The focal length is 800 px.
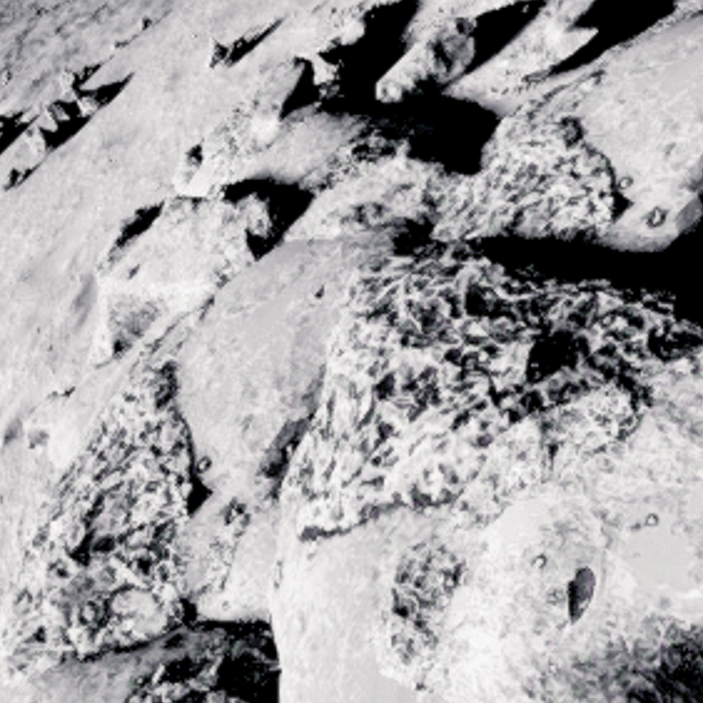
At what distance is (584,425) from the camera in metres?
2.27

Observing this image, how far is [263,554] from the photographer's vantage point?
133 inches

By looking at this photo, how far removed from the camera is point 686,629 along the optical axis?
6.31 feet

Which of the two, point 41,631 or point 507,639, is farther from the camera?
point 41,631

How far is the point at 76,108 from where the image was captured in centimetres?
1181

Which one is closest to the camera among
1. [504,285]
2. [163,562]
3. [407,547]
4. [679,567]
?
[679,567]

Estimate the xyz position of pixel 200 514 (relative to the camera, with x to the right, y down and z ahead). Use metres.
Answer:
(-0.71, 0.77, 3.70)

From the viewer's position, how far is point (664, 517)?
2015mm

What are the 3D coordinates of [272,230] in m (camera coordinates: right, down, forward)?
(-0.45, -0.68, 4.60)

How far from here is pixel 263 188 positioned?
527 centimetres

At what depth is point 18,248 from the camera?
9.27 m

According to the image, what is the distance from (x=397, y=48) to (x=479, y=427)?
4346 millimetres

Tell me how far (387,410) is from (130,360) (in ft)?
8.11

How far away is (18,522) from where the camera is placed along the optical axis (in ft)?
17.1

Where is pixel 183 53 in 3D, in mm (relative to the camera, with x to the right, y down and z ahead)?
(-2105, -3696, 10229)

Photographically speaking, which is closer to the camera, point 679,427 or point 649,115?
point 679,427

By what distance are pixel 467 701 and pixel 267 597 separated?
52.6 inches

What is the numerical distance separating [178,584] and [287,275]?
162 centimetres

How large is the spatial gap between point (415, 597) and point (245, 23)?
27.2 feet

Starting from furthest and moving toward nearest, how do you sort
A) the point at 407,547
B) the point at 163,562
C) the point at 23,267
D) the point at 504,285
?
the point at 23,267, the point at 163,562, the point at 504,285, the point at 407,547

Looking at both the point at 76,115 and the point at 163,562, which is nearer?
the point at 163,562

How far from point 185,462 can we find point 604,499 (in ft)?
7.44

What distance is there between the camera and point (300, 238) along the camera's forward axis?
14.4 feet
